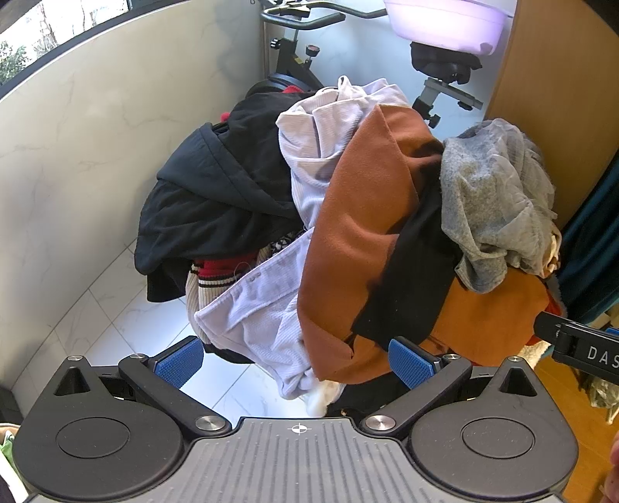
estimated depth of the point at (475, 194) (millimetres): 330
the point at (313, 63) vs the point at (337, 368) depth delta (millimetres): 842
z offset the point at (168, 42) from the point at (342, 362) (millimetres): 460
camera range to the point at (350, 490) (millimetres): 40
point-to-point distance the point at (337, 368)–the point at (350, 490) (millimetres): 386
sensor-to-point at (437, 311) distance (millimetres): 375
